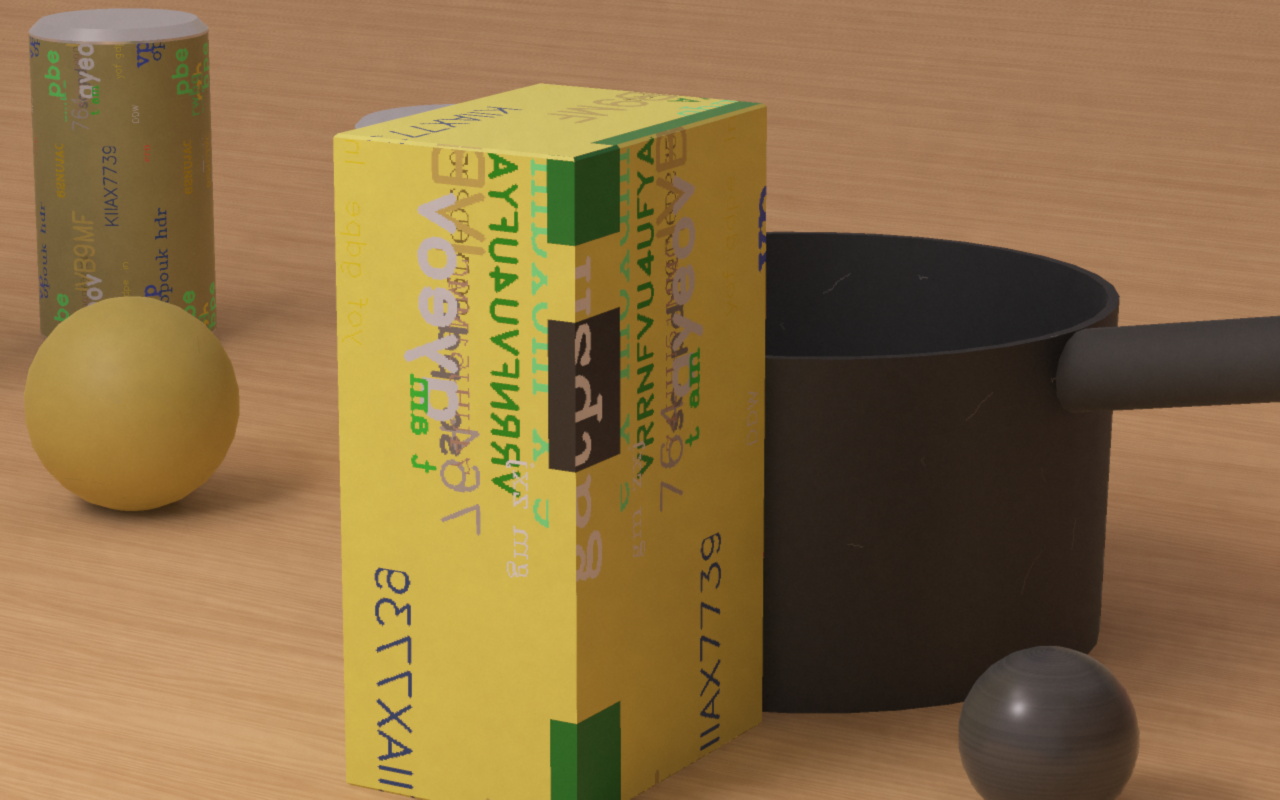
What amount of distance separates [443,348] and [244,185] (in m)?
0.860

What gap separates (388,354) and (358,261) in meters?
0.023

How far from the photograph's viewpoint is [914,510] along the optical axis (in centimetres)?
93.0

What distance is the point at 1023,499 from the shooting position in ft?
3.105

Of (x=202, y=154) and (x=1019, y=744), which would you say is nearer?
(x=1019, y=744)

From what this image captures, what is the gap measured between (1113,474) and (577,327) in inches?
15.37

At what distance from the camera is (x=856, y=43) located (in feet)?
7.056

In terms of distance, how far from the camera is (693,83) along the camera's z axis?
1.997 metres

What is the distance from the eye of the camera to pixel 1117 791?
0.848 m

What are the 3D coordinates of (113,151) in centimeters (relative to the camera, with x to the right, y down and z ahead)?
(-19.2, -9.1, 132.0)

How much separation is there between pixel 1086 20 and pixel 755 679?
1.381 metres

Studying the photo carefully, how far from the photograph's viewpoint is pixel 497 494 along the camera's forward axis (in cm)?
84.7

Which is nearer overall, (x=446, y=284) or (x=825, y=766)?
(x=446, y=284)

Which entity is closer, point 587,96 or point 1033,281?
point 587,96

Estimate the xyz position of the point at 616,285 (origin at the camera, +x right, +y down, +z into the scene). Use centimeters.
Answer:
(-0.5, -2.7, 84.1)

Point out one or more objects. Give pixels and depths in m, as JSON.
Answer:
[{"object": "can", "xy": [122, 160], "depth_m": 1.322}, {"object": "ball", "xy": [1048, 728], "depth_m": 0.836}]

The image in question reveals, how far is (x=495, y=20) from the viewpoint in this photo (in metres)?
2.250

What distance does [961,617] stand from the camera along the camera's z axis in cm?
94.3
